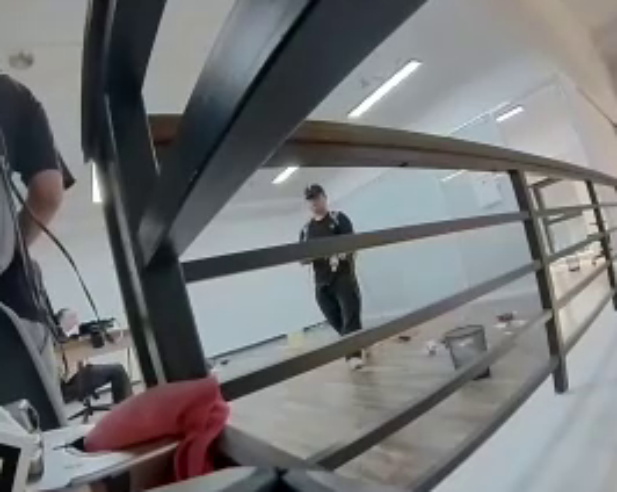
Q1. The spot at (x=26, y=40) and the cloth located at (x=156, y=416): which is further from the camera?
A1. The spot at (x=26, y=40) is further.

